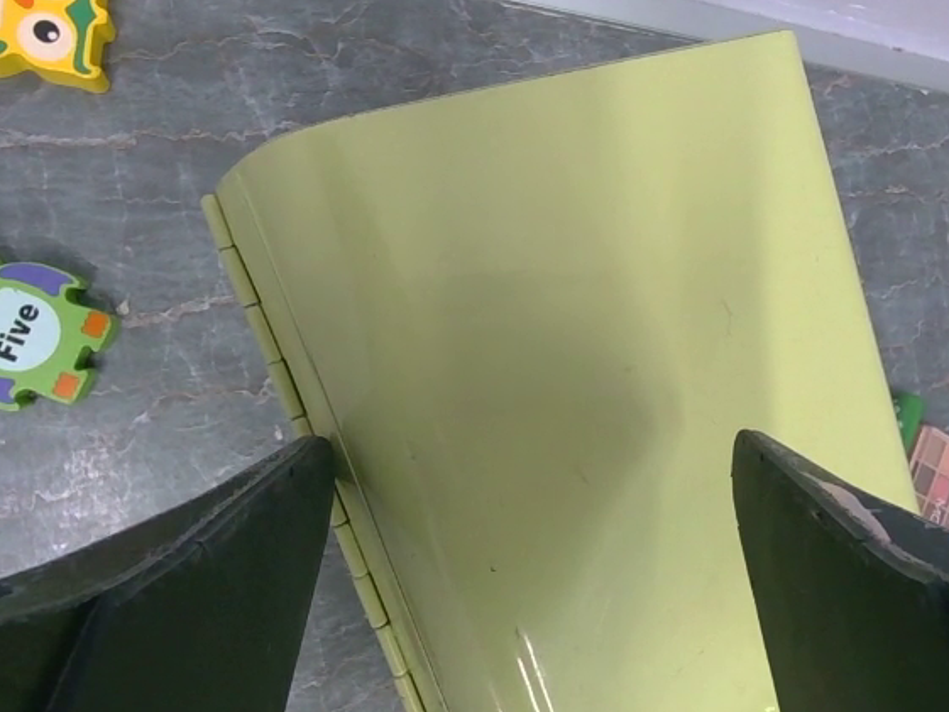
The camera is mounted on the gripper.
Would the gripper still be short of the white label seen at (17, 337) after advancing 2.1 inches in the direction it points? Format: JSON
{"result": true}

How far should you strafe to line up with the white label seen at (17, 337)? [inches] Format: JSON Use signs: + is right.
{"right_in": -7.4}

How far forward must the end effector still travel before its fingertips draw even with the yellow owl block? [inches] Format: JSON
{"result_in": 7.2}

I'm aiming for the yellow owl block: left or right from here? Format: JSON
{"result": "left"}

